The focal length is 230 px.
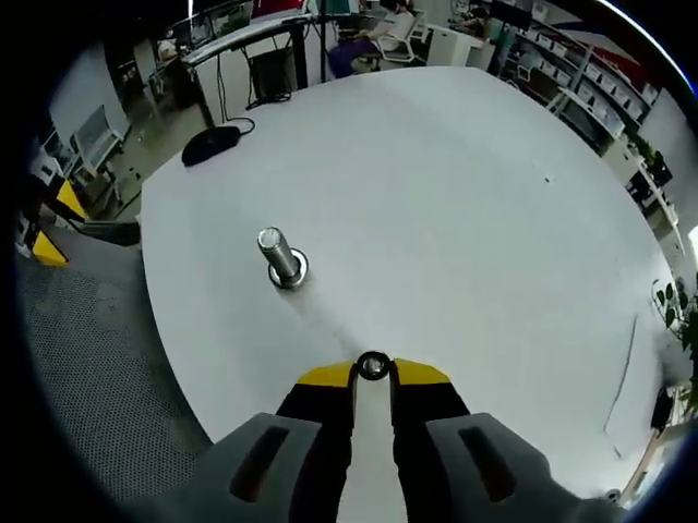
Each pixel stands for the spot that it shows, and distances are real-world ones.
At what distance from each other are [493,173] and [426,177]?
0.12 meters

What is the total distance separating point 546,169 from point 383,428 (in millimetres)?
490

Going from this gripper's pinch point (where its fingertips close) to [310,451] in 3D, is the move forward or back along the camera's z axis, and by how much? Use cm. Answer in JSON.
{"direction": "back", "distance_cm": 8.5}

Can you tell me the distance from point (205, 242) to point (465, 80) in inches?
30.83

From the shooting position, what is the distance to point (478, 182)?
272 mm

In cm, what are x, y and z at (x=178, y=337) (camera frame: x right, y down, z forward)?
(-18.9, 7.9, 16.8)

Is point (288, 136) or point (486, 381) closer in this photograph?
point (486, 381)

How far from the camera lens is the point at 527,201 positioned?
267mm

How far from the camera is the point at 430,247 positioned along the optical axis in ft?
0.73

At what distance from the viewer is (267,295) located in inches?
7.68

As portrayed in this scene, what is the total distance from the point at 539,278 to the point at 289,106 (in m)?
0.49

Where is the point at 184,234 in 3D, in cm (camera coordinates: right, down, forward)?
(-22.1, -3.1, 22.1)

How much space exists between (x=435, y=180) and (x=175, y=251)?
1.103 feet

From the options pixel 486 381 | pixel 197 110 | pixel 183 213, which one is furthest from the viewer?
pixel 197 110

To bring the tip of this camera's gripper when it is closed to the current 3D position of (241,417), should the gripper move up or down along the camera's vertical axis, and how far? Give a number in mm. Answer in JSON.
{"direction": "down", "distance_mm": 81}

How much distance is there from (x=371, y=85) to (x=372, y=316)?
48.3 centimetres

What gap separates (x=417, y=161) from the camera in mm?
281

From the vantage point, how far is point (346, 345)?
7.07 inches

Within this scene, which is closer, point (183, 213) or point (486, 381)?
point (486, 381)

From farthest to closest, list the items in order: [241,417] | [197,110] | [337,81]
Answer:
1. [197,110]
2. [337,81]
3. [241,417]

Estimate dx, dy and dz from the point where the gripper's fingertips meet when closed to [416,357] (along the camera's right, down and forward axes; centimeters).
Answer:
(3.2, 2.6, 4.9)

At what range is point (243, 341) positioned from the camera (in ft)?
0.57

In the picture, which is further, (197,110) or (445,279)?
(197,110)

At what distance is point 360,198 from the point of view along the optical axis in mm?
247

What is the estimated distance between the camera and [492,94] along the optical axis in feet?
1.54

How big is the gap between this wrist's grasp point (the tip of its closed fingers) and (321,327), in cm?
7.4

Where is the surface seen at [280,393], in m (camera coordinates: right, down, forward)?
(-0.068, 0.110, 0.158)
